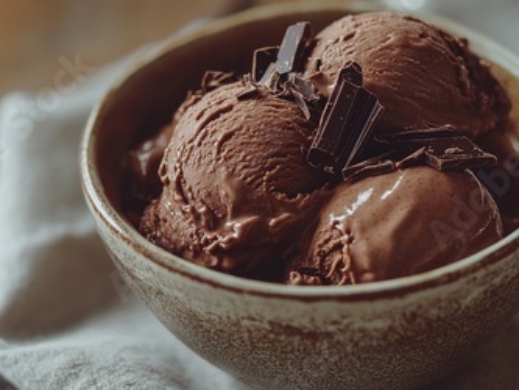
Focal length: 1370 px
Operator: Let me know the length of the chocolate shaving at (437, 148).
Robot: 0.031 meters
Operator: Estimate the dark chocolate chunk at (345, 122)'s real width, not how big it looks in the image.
Robot: 0.013 meters
Operator: Do you know how wide the chocolate shaving at (437, 148) is?
Robot: 0.010 meters
Operator: hmm, the scoop of ice cream at (398, 226) or the dark chocolate chunk at (345, 122), which one is actually larger
Robot: the scoop of ice cream
Operator: what is distance of the chocolate shaving at (437, 148) to the camera
Robot: 0.344 meters
